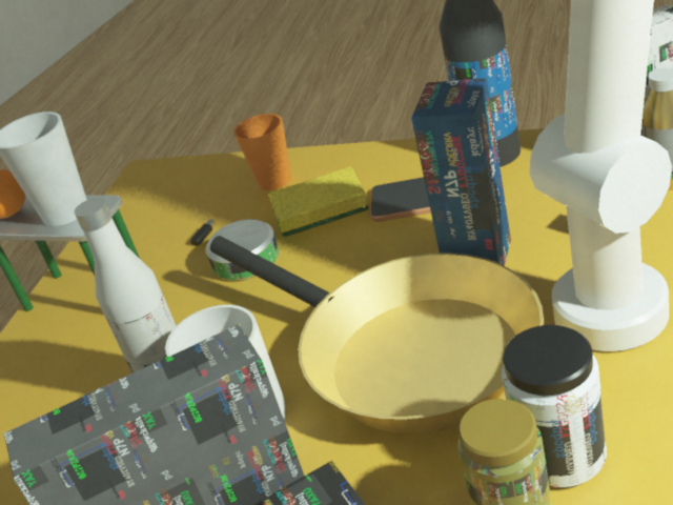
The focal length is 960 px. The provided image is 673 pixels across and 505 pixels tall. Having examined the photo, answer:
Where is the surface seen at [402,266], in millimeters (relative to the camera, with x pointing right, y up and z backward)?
(70, -15, -1027)

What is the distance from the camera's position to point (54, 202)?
42.43 inches

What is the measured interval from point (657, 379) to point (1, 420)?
67.7cm

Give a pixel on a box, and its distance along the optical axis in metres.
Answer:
(462,168), 0.960 metres

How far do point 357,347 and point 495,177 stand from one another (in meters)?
0.231

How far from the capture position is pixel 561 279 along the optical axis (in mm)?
956

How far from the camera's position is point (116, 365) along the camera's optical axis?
1066 mm

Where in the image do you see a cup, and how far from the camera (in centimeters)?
(43, 165), 104.7 centimeters

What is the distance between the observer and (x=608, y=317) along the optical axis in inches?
35.30

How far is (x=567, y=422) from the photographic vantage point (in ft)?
2.445

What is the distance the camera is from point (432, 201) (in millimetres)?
995

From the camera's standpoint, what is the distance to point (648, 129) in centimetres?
106.1

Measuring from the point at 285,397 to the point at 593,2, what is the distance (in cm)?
47.3

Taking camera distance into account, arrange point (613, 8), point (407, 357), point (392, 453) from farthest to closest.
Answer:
point (407, 357) > point (392, 453) > point (613, 8)

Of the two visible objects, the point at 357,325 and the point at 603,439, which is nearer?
the point at 603,439

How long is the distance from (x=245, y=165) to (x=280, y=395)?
20.51 inches

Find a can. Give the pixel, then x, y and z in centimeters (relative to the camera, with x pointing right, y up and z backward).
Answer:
(247, 238), at (-10.7, 1.7, -115.0)

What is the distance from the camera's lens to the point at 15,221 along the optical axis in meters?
1.132

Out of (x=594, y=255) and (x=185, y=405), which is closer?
(x=185, y=405)

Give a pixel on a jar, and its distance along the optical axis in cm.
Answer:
(558, 399), 73.4 cm

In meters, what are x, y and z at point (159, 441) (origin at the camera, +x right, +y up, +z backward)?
(-0.143, -0.152, -0.773)
